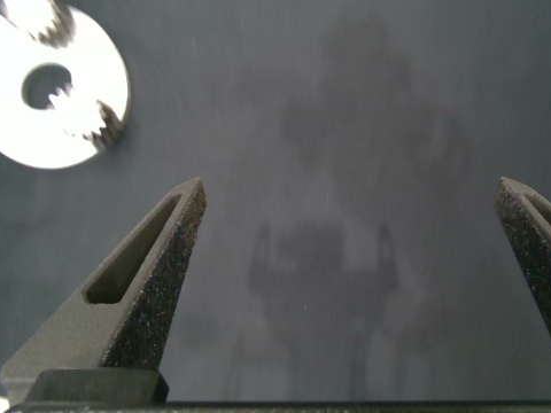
Question: Quick one: depth of the point at (427,37)?
Answer: 32.7cm

Question: Estimate depth: the point at (131,52).
Answer: 35.2cm

Question: How far does the point at (472,32) lie from the point of view of this shot?
Answer: 32.3cm

Question: What's the depth to the point at (447,22)?
Answer: 32.6cm

